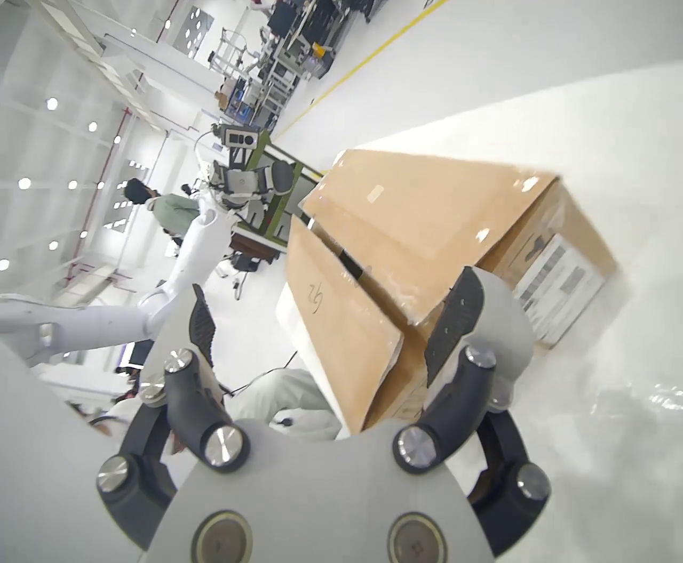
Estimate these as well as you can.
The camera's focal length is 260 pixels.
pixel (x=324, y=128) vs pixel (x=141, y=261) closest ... Pixel (x=324, y=128)
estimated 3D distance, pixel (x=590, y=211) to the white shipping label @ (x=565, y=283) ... 0.125 m
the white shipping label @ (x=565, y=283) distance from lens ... 0.187 m
